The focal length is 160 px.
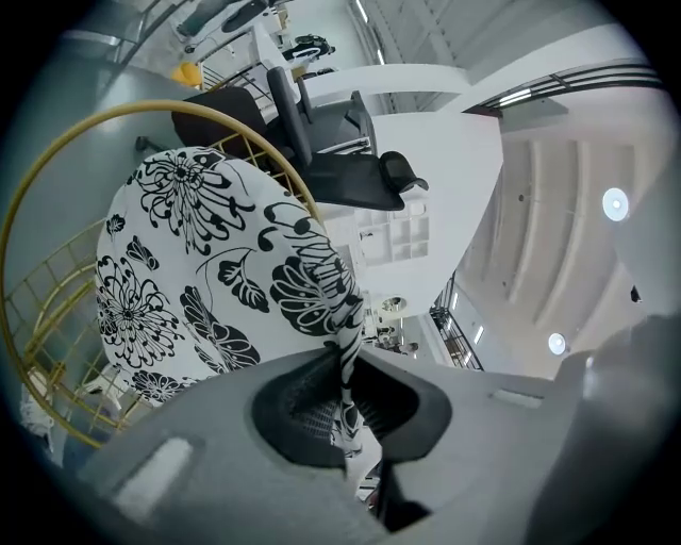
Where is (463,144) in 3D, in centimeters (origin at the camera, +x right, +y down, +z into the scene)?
(189.6, -197.0, 175.4)

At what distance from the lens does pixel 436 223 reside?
236.4 centimetres

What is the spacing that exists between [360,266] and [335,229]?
67.0 centimetres

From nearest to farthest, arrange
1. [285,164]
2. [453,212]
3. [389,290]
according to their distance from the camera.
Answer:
[285,164]
[453,212]
[389,290]

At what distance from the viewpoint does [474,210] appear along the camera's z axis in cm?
222.6

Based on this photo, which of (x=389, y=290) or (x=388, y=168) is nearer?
(x=388, y=168)

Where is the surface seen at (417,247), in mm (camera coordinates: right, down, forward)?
(1269, -383, 2528)

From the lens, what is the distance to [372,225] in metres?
2.383

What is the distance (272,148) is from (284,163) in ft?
0.088

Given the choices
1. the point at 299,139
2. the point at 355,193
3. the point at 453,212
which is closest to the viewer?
the point at 299,139

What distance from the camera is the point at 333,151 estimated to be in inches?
39.58

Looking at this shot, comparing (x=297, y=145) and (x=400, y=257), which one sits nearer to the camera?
(x=297, y=145)

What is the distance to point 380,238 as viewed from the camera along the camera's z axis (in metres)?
2.510

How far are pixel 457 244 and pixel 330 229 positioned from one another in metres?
2.309

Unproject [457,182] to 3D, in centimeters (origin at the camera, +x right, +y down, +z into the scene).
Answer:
(182.5, -139.3, 203.9)

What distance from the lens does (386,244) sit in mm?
2548

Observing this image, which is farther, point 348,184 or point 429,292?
point 429,292

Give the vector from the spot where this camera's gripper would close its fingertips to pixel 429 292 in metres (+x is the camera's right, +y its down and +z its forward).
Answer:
(1.825, 0.406, 2.997)

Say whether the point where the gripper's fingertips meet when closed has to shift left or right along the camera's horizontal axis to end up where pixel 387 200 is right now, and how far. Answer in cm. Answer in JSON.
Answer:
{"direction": "right", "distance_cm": 16.5}

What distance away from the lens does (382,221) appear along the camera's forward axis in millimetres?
2362

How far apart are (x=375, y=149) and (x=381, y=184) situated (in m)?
0.746

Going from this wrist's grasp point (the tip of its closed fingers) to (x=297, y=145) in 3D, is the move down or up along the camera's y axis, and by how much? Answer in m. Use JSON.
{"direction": "up", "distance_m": 0.322}

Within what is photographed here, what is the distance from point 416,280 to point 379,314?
1.076 metres

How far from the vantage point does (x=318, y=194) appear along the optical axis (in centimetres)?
53.3

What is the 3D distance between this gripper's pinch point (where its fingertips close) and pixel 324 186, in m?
0.587

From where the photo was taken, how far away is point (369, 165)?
0.697 meters

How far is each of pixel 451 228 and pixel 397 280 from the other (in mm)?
1341
